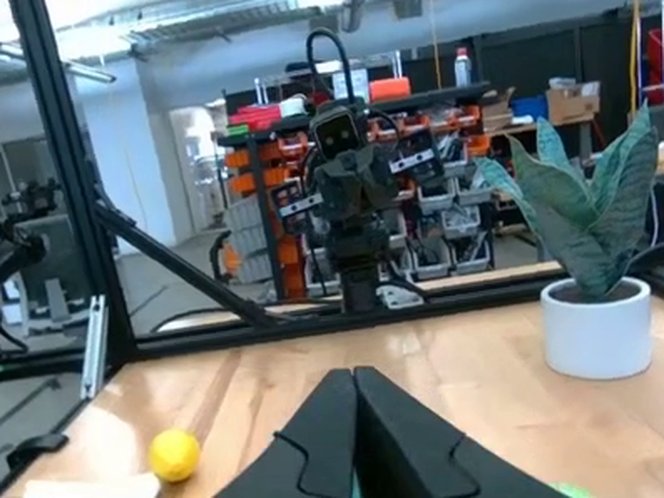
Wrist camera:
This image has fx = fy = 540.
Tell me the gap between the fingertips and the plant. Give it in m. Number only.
0.438
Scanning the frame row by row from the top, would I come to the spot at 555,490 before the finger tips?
no
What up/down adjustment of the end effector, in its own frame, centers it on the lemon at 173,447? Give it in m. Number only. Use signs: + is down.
0.225
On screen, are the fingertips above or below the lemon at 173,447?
above
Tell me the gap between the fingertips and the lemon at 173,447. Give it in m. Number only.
0.384
